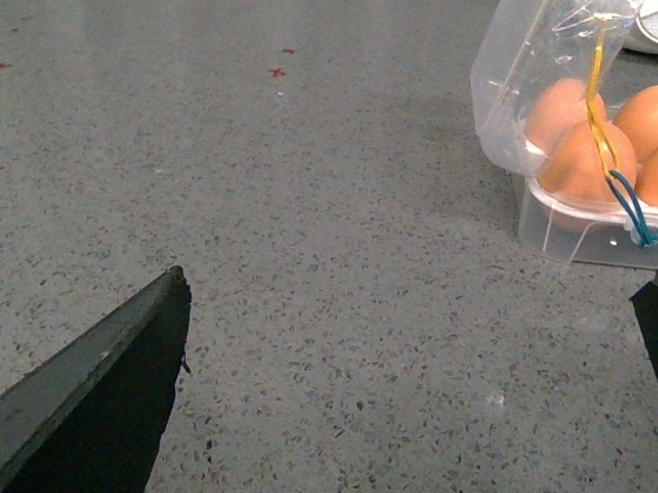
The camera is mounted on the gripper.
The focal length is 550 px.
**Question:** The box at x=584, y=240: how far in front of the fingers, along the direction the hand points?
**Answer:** The forward offset of the box at x=584, y=240 from the gripper's fingertips along the gripper's axis is 12.3 centimetres.

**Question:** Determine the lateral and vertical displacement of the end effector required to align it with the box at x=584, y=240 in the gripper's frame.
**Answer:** The in-plane displacement from the gripper axis to the box at x=584, y=240 amounts to 9.2 centimetres right and 8.3 centimetres down.

